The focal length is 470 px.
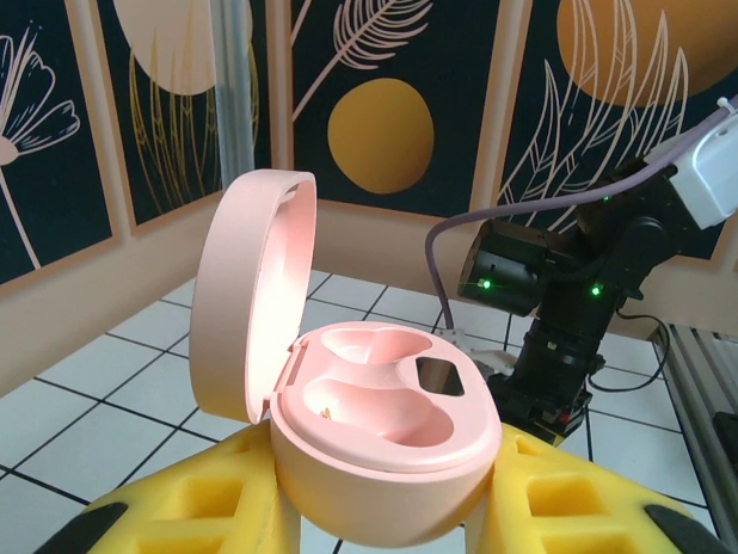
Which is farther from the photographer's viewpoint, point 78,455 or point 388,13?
point 388,13

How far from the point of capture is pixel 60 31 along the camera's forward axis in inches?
19.93

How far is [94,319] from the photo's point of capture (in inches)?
24.38

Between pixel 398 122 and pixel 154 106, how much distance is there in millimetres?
352

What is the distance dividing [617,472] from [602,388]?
5.25 inches

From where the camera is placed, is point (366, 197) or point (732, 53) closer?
point (732, 53)

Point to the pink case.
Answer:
[385,436]

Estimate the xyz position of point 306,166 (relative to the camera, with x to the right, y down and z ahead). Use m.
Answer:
(-0.108, -0.190, 0.816)

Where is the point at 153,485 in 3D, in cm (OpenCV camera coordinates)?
(-3.1, 3.0, 6.8)

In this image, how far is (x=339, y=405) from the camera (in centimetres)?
8.6

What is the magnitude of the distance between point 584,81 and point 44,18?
0.644 m

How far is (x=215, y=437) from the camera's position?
470 mm

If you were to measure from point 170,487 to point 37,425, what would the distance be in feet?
1.691

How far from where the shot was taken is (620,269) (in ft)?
1.107

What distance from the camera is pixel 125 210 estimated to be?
638 mm

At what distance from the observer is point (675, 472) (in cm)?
46.0

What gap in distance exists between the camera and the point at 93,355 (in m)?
0.572

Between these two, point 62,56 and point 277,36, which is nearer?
point 62,56
